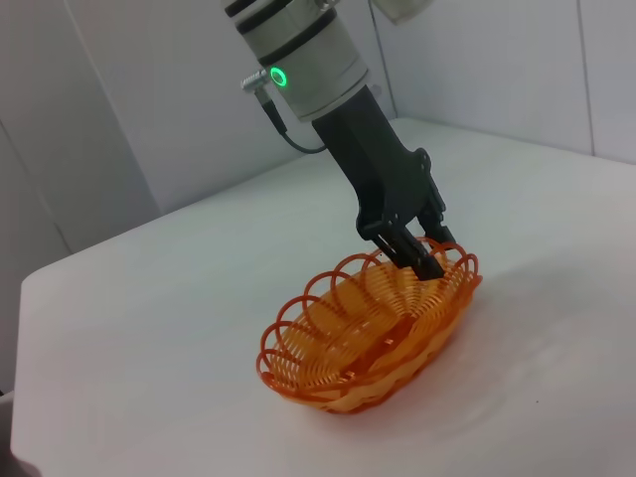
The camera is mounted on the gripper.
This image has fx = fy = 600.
At what distance from the camera does the basket at (358, 343) appear? I need it in millimeters. Format: JSON
Answer:
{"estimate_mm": 453}
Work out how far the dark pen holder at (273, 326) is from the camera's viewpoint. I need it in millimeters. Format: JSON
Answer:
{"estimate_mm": null}
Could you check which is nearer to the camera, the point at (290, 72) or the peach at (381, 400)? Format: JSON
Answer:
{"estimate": null}
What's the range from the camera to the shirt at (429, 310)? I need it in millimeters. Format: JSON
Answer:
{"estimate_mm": null}
